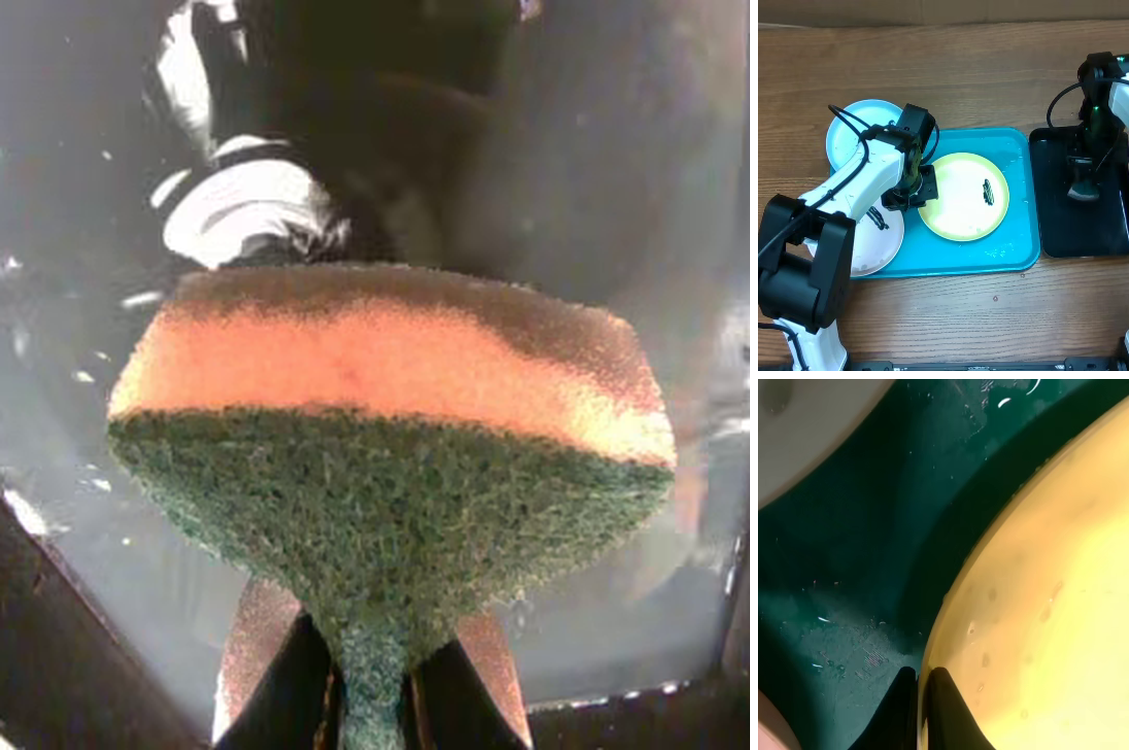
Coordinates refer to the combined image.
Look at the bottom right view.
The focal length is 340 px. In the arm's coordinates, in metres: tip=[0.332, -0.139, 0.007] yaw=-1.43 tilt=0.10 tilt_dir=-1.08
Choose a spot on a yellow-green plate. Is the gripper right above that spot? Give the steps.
Yellow-green plate: at (1106, 585)
Spot straight below the gripper: (915, 655)
Offset right in the image ≈ 0.058 m
Offset up in the image ≈ 0.022 m
Image right, in the arm's axes = (cos(yaw), sin(yaw)) = (cos(-1.43), sin(-1.43)) = (0.140, -0.990)
Image up, in the arm's axes = (-sin(yaw), cos(yaw)) = (0.990, 0.140)
Move = offset right · image right + offset up · image up = 0.058 · (0.140, -0.990) + 0.022 · (0.990, 0.140) = (0.030, -0.054) m
Target = tip + move = (0.332, -0.139) + (0.030, -0.054) = (0.362, -0.193) m
Distance to move = √(0.030² + (-0.054)²) = 0.062 m
Lined up (within 0.02 m)? 0.062 ≥ 0.02, so no
